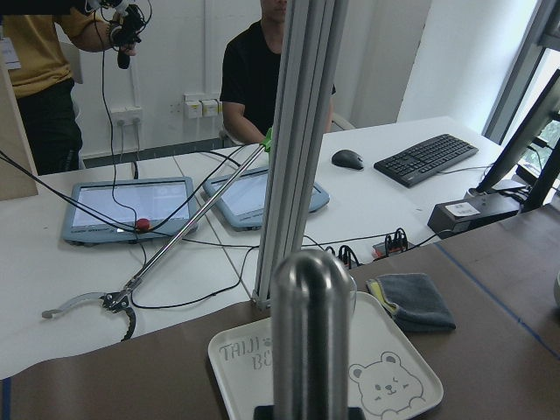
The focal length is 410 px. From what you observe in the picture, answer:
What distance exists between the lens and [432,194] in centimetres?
123.9

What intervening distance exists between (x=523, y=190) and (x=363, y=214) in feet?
1.743

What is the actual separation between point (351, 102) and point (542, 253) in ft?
6.425

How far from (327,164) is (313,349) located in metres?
1.239

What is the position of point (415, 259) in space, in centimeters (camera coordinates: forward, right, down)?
(84.0, 27.8, 9.7)

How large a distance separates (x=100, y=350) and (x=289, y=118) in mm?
434

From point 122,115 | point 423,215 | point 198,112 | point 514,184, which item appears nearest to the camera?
point 423,215

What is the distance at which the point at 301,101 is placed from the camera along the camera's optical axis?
1.582 feet

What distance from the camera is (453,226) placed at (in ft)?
3.388

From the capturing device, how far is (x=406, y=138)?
1540 mm

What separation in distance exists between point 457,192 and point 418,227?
10.34 inches

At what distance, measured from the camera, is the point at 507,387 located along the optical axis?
0.623 m

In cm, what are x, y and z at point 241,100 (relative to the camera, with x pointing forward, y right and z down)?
(164.6, -15.6, -45.4)

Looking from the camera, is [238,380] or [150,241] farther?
[150,241]

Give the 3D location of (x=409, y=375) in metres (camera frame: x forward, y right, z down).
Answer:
(0.619, 0.196, 0.249)

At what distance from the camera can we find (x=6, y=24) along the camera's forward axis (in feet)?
3.893

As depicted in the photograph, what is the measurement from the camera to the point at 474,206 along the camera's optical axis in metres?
1.091

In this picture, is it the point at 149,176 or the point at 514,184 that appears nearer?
the point at 149,176

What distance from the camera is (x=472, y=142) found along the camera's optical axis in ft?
5.181

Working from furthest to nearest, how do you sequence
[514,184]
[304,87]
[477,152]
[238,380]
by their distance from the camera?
[477,152]
[514,184]
[238,380]
[304,87]

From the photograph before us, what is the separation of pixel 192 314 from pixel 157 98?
1.914 m

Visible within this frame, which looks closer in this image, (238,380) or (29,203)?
(238,380)

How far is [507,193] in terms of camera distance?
1.206m
